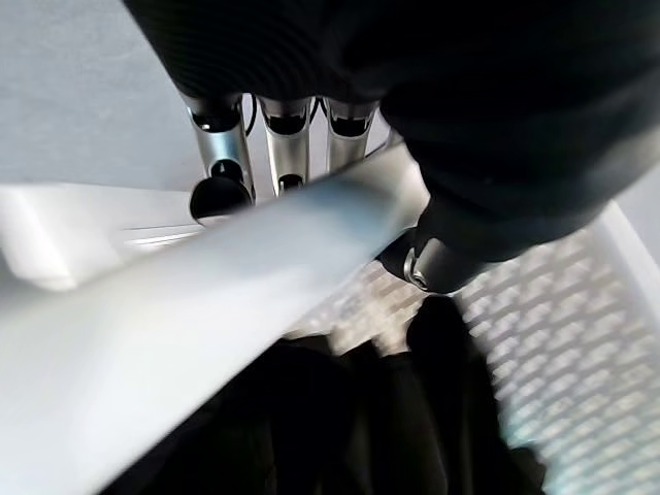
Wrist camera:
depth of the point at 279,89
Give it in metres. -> 0.079 metres
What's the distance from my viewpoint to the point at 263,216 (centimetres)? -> 10.4 centimetres
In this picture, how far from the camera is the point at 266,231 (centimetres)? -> 10.1 centimetres
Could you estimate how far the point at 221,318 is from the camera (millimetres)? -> 87 millimetres
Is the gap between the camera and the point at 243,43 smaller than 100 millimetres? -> yep
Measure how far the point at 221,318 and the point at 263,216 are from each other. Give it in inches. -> 1.4 inches
